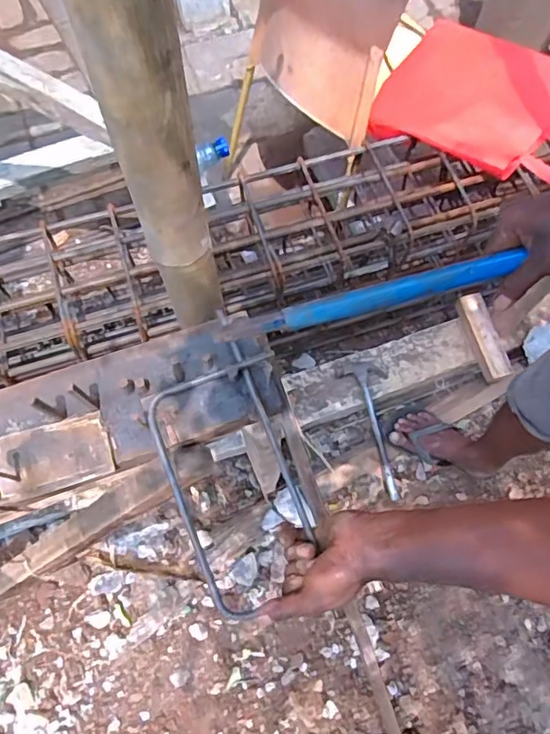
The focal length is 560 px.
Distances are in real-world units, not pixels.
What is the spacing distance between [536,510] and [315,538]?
0.221 meters

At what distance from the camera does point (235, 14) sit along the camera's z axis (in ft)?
5.725

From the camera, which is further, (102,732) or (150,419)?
(102,732)

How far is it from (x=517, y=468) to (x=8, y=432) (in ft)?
3.601

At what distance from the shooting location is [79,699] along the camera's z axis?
112.1 centimetres

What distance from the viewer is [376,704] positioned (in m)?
1.066

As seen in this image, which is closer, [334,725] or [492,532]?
[492,532]

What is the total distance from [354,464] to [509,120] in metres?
0.762

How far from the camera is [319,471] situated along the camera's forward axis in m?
1.252

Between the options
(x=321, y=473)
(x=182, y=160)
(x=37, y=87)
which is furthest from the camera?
(x=321, y=473)

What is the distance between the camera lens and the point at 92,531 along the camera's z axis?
682 mm

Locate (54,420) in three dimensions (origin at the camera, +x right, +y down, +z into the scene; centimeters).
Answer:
(-22.4, 5.6, 57.5)

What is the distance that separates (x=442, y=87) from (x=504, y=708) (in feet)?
3.990

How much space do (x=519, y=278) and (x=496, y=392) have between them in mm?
886

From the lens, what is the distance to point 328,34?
3.377 feet

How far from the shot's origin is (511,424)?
1009 mm

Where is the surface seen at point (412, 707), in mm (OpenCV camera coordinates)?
(269, 662, 1057)

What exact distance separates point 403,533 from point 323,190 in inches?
30.30

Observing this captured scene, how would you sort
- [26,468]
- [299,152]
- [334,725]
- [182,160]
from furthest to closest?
[299,152] > [334,725] > [26,468] > [182,160]

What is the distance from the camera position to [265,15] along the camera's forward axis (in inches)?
45.80

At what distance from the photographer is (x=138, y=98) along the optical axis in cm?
39.5

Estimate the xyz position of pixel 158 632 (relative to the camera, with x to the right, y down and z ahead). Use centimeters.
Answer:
(-24.1, 55.5, 115.6)

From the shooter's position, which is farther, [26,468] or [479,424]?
[479,424]
